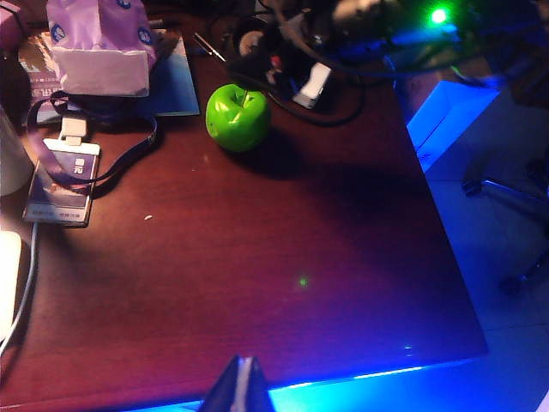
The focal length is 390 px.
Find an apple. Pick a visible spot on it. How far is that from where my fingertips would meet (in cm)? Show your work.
Where the fingertips would meet: pixel (243, 363), depth ≈ 9.5 cm
Apple: pixel (238, 116), depth ≈ 45.1 cm
Ahead = object depth - fingertip depth = 45.1 - 9.5 = 35.6 cm
Right of the fingertips ≈ -4.2 cm
Down from the fingertips ≈ -14.3 cm
Distance = √(ahead² + right² + down²) = √(35.6² + (-4.2)² + (-14.3)²) = 38.6 cm
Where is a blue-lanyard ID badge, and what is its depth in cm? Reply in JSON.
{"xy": [63, 179], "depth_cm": 42.8}
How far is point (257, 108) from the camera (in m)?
0.461
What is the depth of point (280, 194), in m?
0.492
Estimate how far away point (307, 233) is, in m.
0.474
